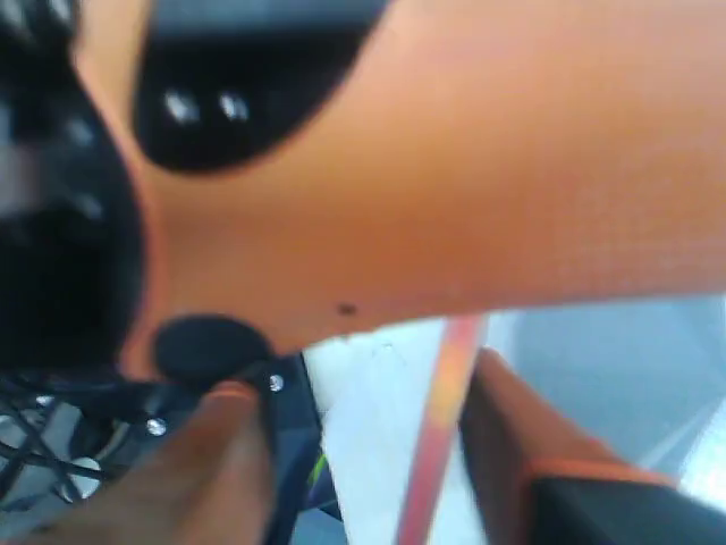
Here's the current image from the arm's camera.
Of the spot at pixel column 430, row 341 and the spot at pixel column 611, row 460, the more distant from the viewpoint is the spot at pixel column 430, row 341.
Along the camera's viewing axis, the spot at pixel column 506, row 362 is twelve inches out.
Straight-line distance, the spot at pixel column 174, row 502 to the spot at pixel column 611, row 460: two inches.
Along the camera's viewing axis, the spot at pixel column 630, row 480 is three inches out.
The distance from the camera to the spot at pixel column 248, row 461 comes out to three inches.
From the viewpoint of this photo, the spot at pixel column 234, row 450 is three inches away.
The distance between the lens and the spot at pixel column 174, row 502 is three inches.
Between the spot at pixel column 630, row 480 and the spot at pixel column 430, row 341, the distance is ten inches.
